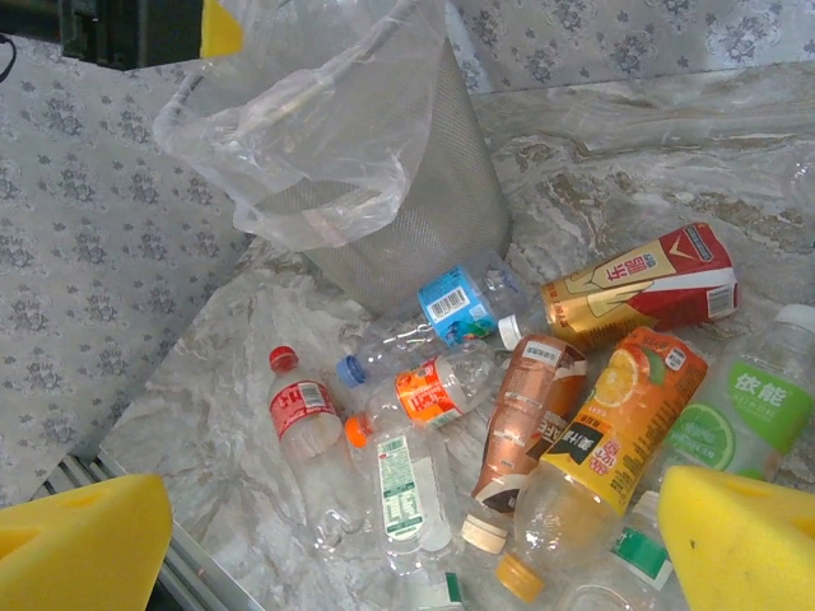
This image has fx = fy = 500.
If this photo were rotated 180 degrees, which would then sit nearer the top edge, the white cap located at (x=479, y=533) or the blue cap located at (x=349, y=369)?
The white cap.
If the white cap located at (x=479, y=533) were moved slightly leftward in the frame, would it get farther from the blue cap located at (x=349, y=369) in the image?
No.
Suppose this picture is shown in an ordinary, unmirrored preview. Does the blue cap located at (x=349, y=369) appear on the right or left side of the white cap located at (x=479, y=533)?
Left.
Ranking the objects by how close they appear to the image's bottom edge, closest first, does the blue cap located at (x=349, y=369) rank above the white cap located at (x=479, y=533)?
No.
